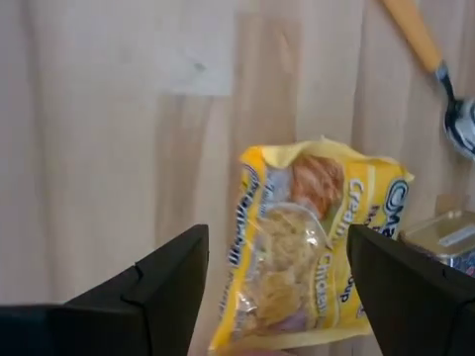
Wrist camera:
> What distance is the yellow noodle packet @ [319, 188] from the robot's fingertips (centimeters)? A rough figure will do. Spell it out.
seven centimetres
